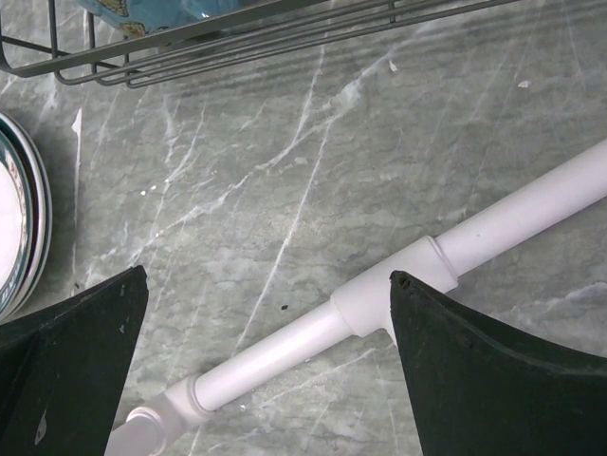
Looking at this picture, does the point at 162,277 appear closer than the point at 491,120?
No

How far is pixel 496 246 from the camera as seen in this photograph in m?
0.226

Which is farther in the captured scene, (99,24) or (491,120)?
(99,24)

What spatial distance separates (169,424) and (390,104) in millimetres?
254

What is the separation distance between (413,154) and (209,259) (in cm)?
16.2

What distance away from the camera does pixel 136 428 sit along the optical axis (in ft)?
0.828

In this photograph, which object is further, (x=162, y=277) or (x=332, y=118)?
(x=162, y=277)

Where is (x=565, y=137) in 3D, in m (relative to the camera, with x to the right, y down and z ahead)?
(0.149, -0.052, 0.240)

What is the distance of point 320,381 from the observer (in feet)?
0.922

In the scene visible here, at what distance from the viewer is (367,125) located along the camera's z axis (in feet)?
0.891

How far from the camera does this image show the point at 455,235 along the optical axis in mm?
232

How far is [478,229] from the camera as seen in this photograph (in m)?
0.228

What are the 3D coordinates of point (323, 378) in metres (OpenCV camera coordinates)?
(0.013, 0.102, 0.281)

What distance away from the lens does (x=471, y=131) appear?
0.254 metres

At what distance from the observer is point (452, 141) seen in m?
0.257

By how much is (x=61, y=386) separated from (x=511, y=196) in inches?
8.88

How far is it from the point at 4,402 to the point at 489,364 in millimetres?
89
